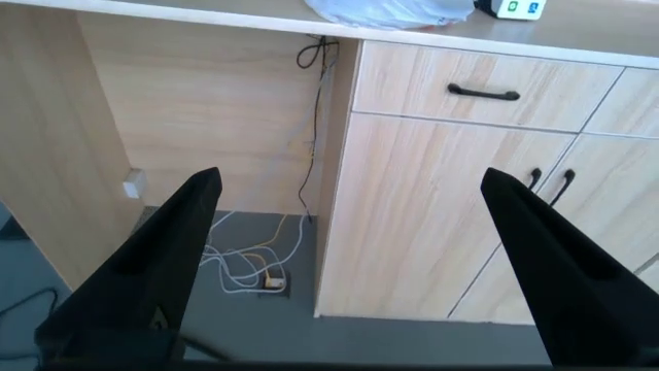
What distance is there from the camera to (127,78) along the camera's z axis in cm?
97.4

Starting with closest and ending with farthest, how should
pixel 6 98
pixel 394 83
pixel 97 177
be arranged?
pixel 394 83 < pixel 6 98 < pixel 97 177

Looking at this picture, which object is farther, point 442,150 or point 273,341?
point 273,341

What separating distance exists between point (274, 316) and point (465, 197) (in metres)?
0.714

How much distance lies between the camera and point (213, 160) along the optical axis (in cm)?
119.4

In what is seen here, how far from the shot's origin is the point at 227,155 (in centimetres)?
117.8

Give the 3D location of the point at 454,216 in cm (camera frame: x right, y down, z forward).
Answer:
(27.8, 5.5, 78.3)

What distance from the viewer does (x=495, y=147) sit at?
0.654m

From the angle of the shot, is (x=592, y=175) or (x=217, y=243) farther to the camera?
(x=217, y=243)

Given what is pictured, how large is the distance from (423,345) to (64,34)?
52.23 inches

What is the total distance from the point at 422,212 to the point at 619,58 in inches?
16.92

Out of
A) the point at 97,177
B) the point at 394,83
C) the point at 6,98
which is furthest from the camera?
the point at 97,177

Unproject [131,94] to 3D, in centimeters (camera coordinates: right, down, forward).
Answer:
(-60.7, -29.6, 100.7)

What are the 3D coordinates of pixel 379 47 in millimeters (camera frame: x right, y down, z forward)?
(69, -218, 511)

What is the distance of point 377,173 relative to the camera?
68.8cm

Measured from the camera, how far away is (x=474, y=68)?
1.779 feet

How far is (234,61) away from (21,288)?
1035mm

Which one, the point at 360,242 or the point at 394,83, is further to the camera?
the point at 360,242

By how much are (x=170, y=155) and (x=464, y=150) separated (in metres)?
0.970

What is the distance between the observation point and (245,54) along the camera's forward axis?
0.932 metres

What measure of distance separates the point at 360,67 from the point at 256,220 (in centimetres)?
93.0

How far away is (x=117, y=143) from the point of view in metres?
1.100

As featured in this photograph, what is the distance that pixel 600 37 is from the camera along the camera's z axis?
604 millimetres
